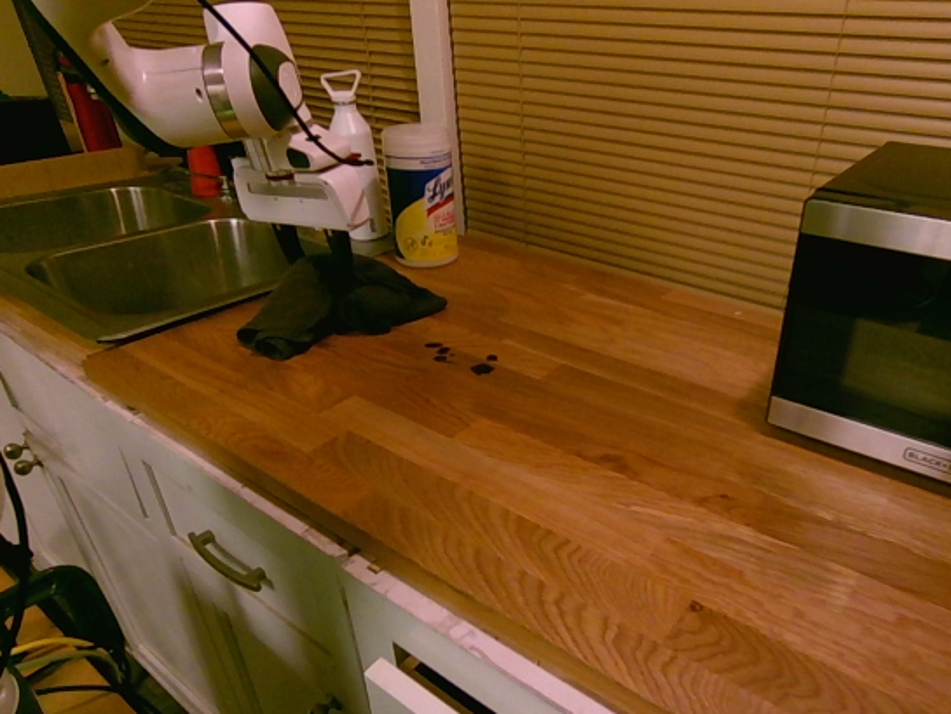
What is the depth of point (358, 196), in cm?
84.3
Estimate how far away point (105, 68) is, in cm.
62.4
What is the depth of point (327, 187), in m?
0.816
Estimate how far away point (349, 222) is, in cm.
84.0
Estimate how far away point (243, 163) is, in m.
0.892
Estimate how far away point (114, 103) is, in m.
0.671
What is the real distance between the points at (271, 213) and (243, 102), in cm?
22.1
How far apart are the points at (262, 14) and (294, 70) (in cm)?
6.7
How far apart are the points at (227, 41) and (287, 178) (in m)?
0.169
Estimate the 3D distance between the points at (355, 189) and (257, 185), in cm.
15.2
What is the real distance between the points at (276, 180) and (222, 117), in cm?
14.1
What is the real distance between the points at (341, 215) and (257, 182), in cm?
14.2
